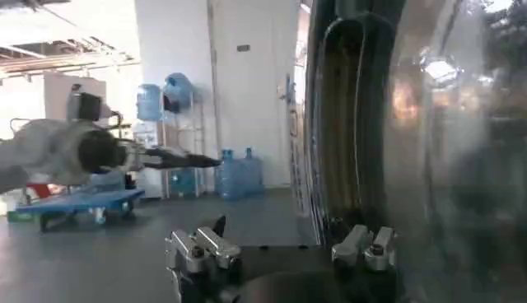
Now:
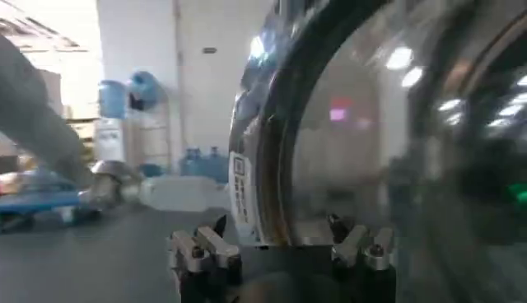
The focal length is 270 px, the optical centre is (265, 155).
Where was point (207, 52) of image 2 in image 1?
[241, 50]
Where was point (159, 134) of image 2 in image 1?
[194, 136]
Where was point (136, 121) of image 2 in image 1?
[170, 123]
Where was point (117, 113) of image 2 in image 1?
[152, 115]
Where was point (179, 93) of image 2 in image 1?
[214, 93]
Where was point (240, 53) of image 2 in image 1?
[272, 49]
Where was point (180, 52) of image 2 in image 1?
[214, 51]
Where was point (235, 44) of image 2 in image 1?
[270, 39]
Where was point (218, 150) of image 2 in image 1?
[252, 151]
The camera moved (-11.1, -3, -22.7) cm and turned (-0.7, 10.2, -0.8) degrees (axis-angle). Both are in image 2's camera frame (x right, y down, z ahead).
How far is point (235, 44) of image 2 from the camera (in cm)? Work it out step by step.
Same point in image 1: (270, 39)
Lens distortion: small
Without the rotation = (270, 39) rotated by (0.7, -10.2, 0.8) degrees = (223, 33)
Disparity in x = 223 - 235 = -12 px
Pixels from centre = 223 - 265 = -42 px
Depth = (focal length * move right - pixels from centre * move ahead) / disparity = (270 * (-11.1) - (-42) * (-22.7)) / (-12) = (-2997 - 953.4) / (-12) = -3950.4 / (-12) = 329.2 cm
